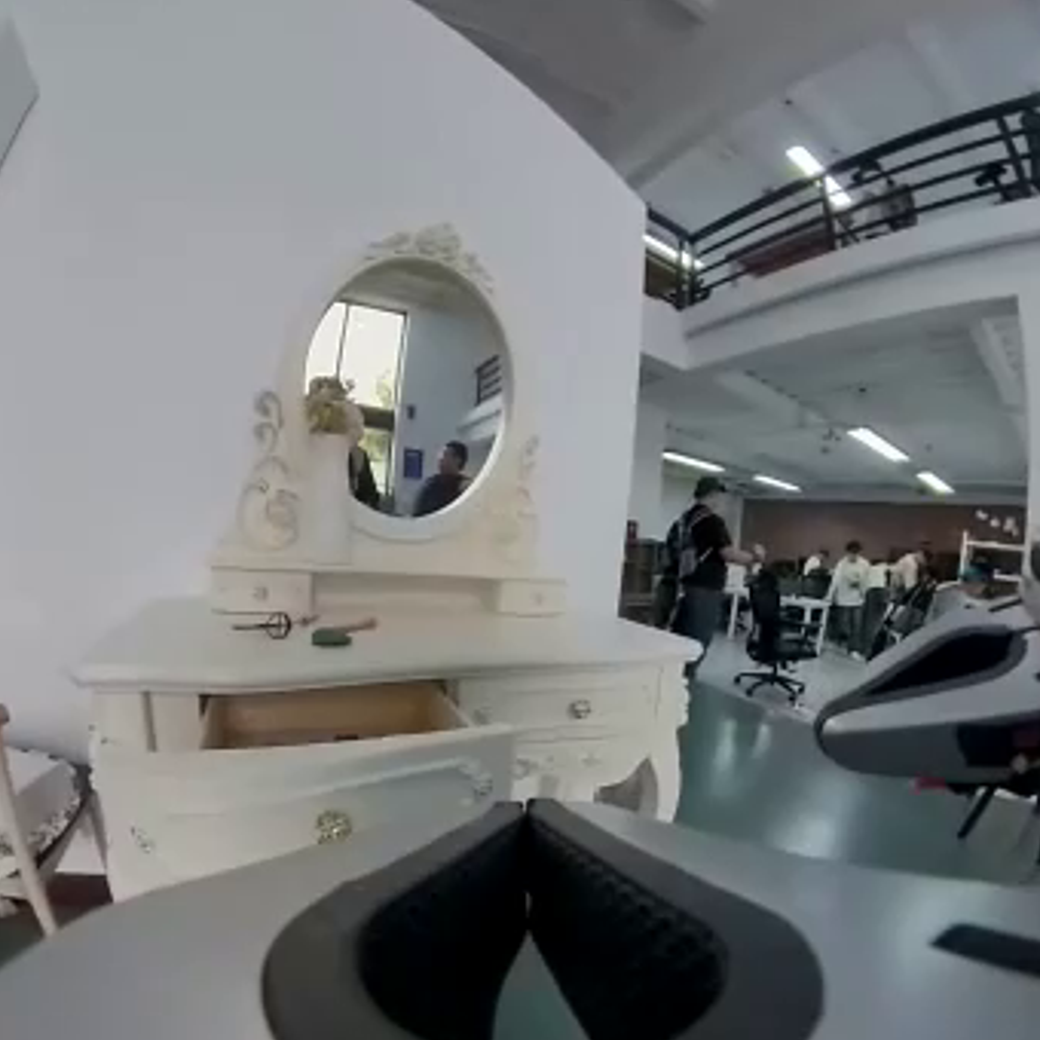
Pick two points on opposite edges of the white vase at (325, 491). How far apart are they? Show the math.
Real span ≈ 23.0 cm
Edges: (325, 435), (325, 561)
Span in pixels = 561 − 435 = 126 px
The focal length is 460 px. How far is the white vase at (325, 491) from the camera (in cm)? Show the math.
Depth = focal length × real span ÷ span in pixels = 460 × 23.0 ÷ 126 = 84.0 cm
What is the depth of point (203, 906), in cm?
5.9
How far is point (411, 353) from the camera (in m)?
0.95
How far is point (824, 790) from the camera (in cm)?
200.3
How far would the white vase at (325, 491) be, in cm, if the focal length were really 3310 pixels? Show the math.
Depth = focal length × real span ÷ span in pixels = 3310 × 23.0 ÷ 126 = 604.2 cm
